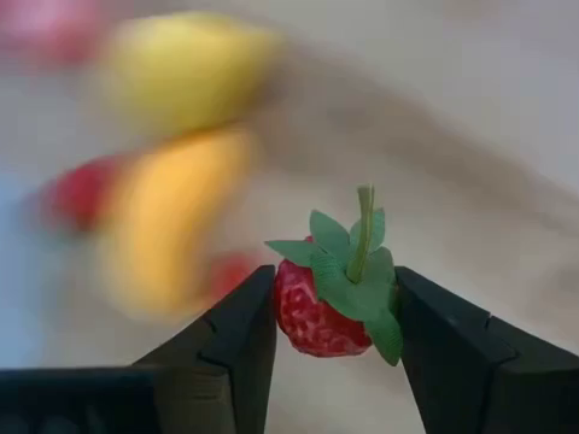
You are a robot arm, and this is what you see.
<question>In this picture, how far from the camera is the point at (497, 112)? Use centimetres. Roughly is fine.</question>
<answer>~16 centimetres</answer>
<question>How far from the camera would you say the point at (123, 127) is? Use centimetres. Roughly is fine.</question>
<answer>~21 centimetres</answer>
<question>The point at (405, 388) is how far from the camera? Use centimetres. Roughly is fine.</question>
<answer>~20 centimetres</answer>
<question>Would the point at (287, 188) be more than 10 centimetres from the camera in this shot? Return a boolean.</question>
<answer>True</answer>
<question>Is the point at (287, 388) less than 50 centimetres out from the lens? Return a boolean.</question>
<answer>True</answer>
